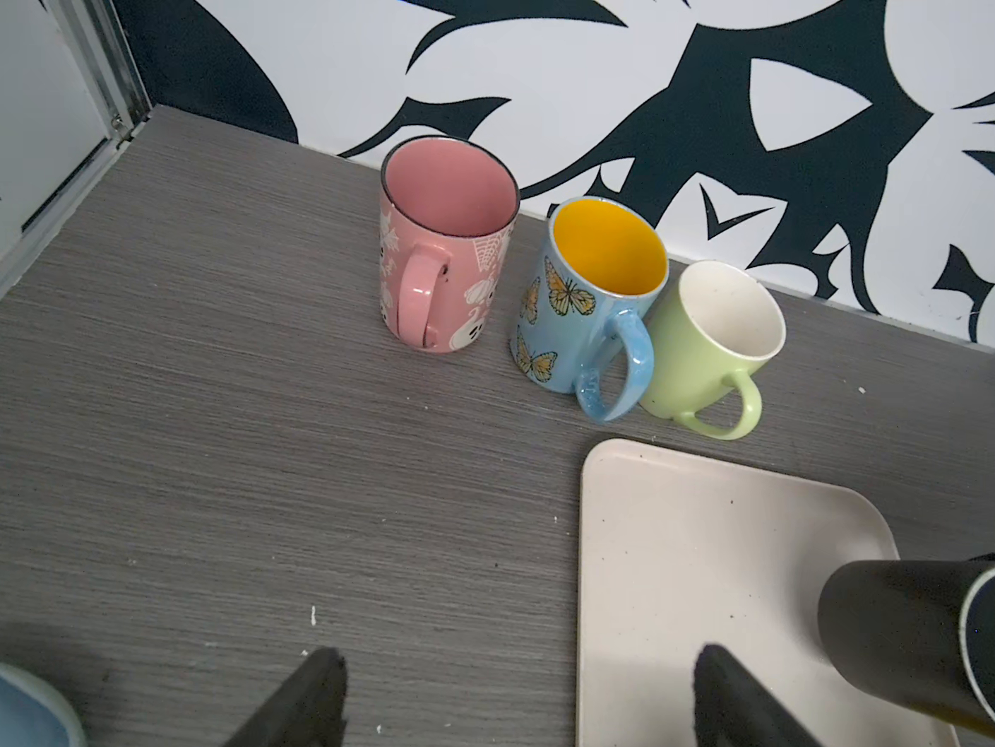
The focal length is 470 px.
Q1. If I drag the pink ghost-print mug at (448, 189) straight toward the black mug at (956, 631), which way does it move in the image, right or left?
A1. right

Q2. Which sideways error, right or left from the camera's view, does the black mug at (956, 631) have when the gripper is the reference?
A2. right

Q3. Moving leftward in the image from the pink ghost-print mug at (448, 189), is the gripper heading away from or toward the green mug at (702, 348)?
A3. away from

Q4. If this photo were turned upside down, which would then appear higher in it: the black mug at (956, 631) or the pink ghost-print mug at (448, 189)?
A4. the black mug

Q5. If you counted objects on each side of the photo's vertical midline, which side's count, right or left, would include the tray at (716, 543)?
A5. right

